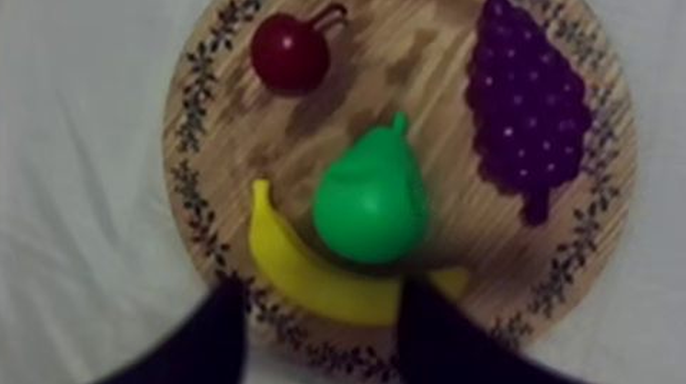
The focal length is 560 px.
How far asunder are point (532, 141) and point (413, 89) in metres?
0.098

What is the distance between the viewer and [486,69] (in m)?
0.314

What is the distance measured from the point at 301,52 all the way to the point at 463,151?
0.123 meters

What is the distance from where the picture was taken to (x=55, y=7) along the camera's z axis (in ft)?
1.419

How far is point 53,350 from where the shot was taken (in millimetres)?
455

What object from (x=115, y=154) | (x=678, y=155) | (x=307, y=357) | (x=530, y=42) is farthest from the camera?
(x=115, y=154)

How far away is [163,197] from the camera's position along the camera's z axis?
0.415m

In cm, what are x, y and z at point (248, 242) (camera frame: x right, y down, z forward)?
(-6.7, 3.6, 39.1)

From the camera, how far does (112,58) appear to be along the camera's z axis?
1.379 ft

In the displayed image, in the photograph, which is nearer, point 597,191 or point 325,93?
point 597,191

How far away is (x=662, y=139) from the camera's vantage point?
1.066 feet

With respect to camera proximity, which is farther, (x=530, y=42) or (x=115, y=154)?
(x=115, y=154)

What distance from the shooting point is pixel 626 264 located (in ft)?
1.100

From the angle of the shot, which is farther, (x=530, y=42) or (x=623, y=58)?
(x=623, y=58)

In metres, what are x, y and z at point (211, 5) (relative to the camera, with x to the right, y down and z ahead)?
(-0.096, -0.137, 0.382)

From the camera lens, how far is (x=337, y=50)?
374 mm

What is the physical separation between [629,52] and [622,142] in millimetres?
63

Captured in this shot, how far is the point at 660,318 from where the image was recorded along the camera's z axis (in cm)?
33.0

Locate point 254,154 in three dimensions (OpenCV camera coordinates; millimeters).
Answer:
(-63, -27, 391)

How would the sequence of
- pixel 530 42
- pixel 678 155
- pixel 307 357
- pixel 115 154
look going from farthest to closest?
pixel 115 154 → pixel 307 357 → pixel 678 155 → pixel 530 42

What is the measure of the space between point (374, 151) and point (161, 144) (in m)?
0.178

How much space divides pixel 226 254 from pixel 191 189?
0.054 m

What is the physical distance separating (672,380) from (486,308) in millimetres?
154
